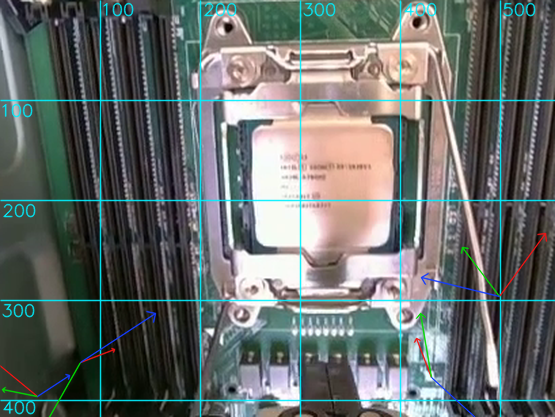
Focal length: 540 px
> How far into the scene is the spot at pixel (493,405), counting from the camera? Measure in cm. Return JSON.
{"value_cm": 18.1}
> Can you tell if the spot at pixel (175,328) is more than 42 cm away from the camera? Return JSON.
{"value": false}
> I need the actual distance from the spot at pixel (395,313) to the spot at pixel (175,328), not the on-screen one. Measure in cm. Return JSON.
{"value_cm": 7.7}
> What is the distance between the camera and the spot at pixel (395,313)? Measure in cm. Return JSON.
{"value_cm": 17.9}
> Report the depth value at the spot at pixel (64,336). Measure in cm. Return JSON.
{"value_cm": 19.4}
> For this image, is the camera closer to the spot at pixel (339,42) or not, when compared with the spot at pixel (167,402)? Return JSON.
{"value": true}
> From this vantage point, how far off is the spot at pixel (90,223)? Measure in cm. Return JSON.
{"value_cm": 17.8}
